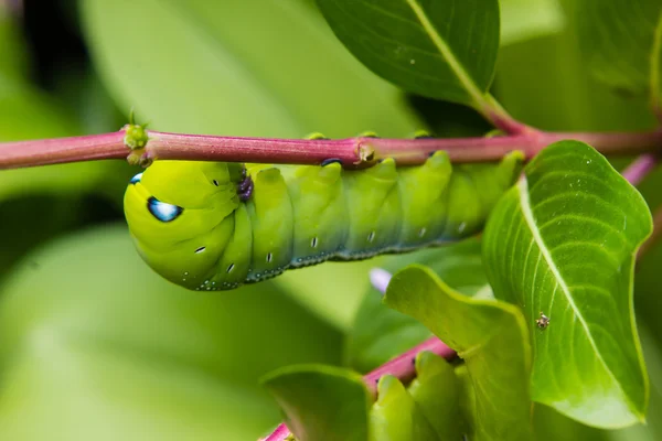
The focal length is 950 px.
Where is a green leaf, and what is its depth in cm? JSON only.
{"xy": [574, 280], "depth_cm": 15.2}
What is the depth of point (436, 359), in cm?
16.4
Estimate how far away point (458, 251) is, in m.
0.23
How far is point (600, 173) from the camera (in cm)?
15.3
